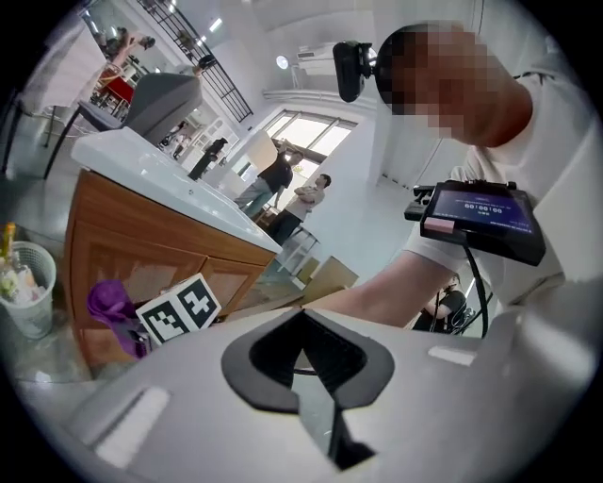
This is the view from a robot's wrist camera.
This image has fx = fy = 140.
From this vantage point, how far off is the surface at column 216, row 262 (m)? Looks like 0.38 m.
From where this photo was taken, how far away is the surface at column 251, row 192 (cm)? It's about 211 cm away.
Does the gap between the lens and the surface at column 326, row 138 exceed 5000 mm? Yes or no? No.
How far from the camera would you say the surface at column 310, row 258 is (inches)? Around 110 in.
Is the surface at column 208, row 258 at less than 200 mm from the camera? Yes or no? No.
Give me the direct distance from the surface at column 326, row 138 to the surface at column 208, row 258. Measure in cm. Around 476 cm.
